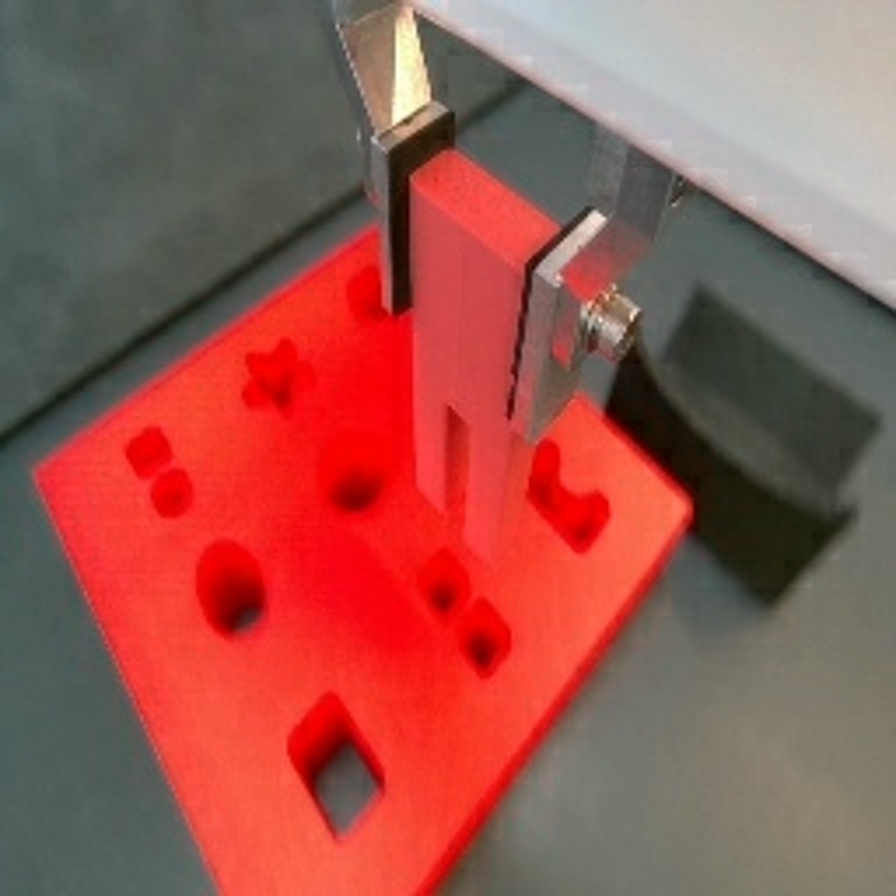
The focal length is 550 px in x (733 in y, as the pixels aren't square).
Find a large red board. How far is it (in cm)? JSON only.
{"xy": [253, 547], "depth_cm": 24.8}
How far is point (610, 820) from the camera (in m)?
0.244
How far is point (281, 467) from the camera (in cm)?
26.8
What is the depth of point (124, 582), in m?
0.239
